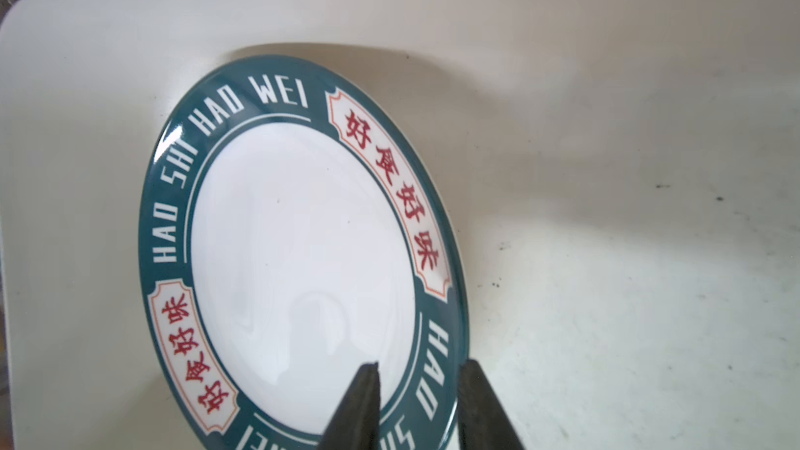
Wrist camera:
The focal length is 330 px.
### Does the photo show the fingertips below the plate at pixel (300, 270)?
yes

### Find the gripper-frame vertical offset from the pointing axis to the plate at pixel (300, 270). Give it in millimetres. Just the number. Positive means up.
-21

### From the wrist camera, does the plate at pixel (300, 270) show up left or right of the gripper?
left

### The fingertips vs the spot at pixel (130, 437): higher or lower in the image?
higher

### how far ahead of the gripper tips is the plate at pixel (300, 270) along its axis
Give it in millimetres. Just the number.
71

